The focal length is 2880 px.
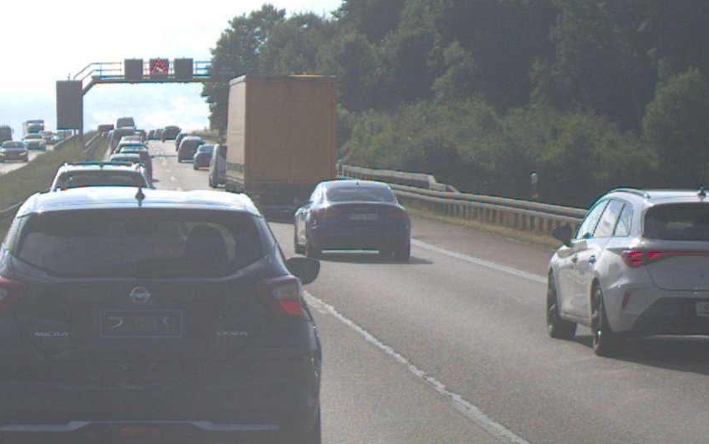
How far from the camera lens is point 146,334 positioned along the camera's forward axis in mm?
13248

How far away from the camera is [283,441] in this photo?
521 inches

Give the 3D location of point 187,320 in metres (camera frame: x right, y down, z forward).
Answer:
(-0.77, 0.45, 13.29)

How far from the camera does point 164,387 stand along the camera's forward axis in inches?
517

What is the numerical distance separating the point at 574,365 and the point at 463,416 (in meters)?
5.32

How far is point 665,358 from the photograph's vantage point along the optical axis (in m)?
25.0

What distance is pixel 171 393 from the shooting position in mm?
12812

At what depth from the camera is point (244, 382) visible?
1321 centimetres

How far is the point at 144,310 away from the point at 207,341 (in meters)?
0.43

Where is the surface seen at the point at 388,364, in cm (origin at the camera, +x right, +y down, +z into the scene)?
(28, 114, 2346)

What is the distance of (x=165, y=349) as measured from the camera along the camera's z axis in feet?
42.8

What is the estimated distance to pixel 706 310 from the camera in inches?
944

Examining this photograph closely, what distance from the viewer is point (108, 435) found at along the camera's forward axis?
13109 mm

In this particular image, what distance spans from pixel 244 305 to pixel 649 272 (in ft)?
37.0

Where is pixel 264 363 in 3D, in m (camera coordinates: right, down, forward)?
(-0.41, 0.65, 13.23)
